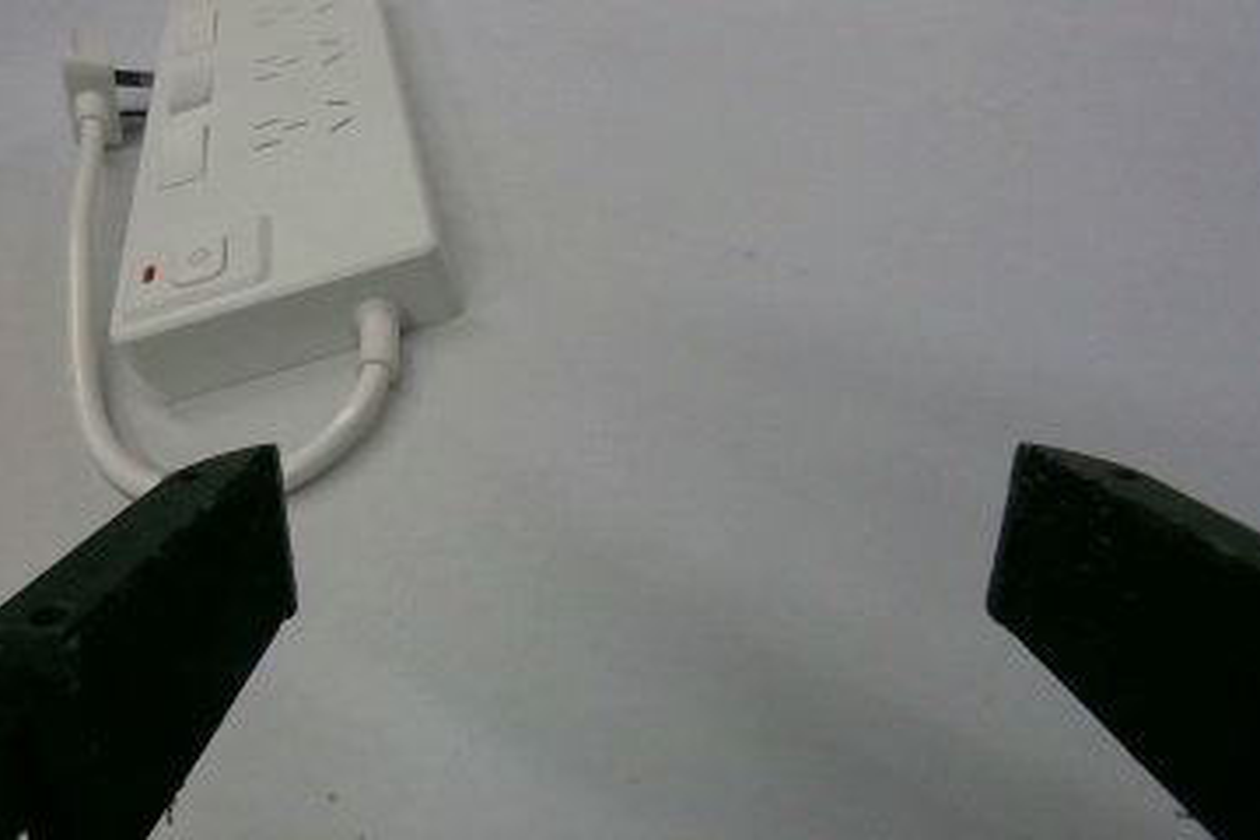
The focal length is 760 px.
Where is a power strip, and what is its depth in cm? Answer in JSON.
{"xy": [285, 222], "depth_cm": 20.5}
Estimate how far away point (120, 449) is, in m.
0.190
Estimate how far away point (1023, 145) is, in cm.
21.8
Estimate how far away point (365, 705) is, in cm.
14.8
